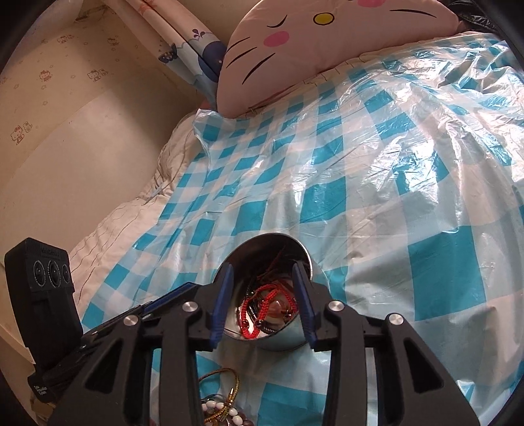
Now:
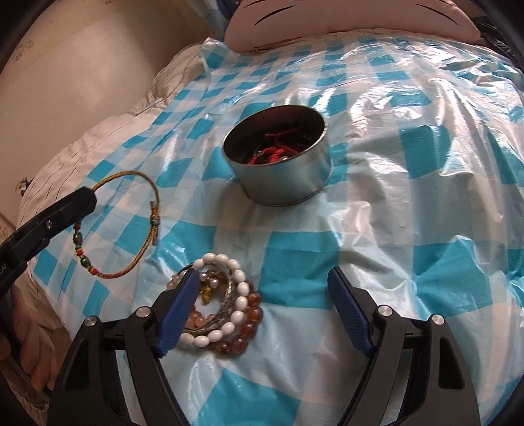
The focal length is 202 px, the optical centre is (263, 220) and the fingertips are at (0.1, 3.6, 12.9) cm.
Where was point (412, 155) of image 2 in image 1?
[423, 286]
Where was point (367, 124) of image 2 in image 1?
[371, 232]
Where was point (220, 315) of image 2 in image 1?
out of view
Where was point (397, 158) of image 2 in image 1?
[403, 292]
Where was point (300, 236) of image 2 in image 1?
[291, 392]
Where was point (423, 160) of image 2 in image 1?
[435, 295]
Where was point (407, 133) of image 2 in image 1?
[418, 251]
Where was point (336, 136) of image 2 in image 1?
[335, 256]
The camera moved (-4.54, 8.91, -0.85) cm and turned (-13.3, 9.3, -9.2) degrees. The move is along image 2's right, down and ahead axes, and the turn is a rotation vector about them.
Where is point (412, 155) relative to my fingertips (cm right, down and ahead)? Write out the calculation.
Same point in image 1: (423, 286)
Lens distortion: too large to triangulate
Estimated depth ≈ 12.9 cm
Right of the camera ≈ 12.6 cm
Down from the camera ≈ -5.4 cm
From the fingertips = (right, down, depth) − fingertips = (12.6, -5.4, 12.9) − (0.1, 3.6, 12.9) = (12.5, -9.0, 0.0) cm
Is that point where the fingertips would close? no
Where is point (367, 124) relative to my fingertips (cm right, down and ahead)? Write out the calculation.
Same point in image 1: (371, 232)
Lens distortion: too large to triangulate
Estimated depth ≈ 17.8 cm
Right of the camera ≈ 11.2 cm
Down from the camera ≈ -10.2 cm
From the fingertips = (right, down, depth) − fingertips = (11.2, -10.2, 17.8) − (0.1, 3.6, 12.9) = (11.1, -13.8, 4.9) cm
Is that point where the fingertips would close? no
